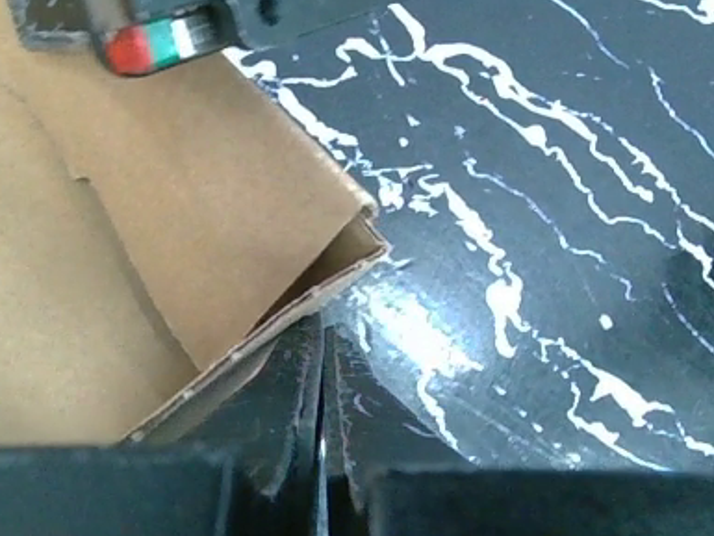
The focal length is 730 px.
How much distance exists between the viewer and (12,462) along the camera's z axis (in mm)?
37

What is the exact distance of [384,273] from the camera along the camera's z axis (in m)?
0.186

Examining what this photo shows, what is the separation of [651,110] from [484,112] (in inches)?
2.42

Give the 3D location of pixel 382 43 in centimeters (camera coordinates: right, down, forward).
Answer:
(0.8, -6.8, 21.7)

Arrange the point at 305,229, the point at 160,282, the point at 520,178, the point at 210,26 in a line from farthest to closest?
the point at 520,178 > the point at 160,282 > the point at 305,229 > the point at 210,26

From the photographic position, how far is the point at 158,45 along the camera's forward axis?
8.0 cm

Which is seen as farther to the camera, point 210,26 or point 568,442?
point 568,442

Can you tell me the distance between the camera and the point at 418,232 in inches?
7.64

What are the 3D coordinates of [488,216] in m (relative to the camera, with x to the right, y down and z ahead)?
(0.036, -0.015, 0.202)

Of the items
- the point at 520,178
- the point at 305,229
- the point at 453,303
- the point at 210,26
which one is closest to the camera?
the point at 210,26

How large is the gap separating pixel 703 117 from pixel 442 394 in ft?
0.461

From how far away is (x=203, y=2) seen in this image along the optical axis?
3.08 inches

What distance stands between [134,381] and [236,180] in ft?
0.169

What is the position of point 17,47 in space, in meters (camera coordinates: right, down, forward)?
(-0.078, -0.051, 0.161)

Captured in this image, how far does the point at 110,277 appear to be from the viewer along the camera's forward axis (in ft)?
0.543

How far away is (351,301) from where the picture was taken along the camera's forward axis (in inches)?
7.09

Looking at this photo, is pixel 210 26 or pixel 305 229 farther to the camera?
pixel 305 229

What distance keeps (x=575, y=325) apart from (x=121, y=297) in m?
0.117

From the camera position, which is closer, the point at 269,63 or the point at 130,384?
the point at 130,384

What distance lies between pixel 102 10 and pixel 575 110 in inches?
7.17

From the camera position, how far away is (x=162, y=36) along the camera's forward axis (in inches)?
3.14

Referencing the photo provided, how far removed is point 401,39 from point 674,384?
0.413 ft

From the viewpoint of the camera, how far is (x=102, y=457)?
0.038 meters
